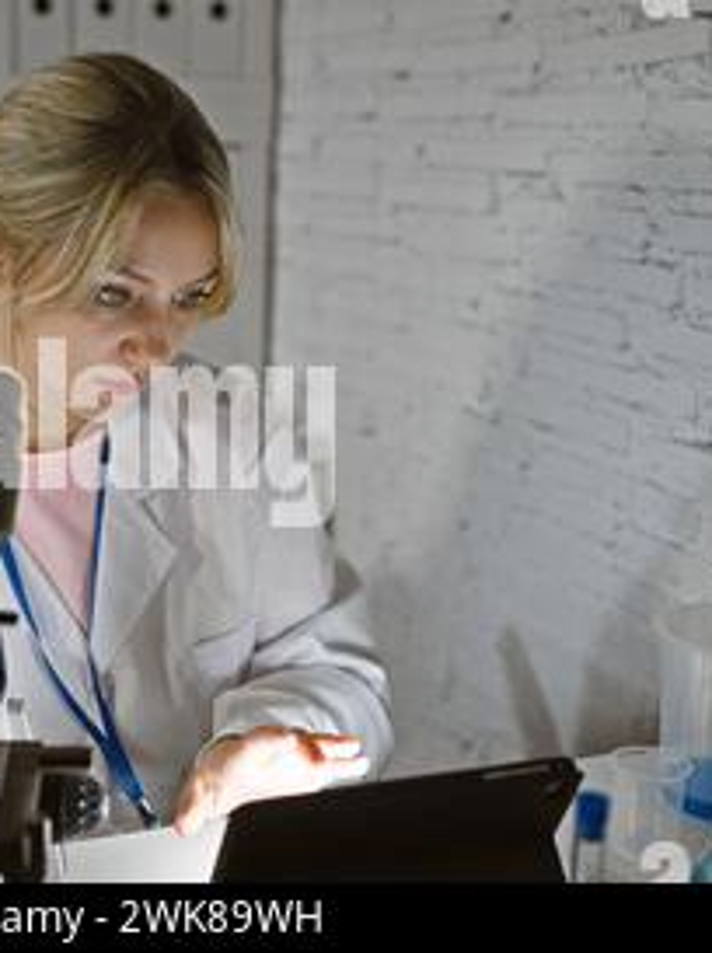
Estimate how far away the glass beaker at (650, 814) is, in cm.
105.4
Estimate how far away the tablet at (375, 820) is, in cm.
74.8
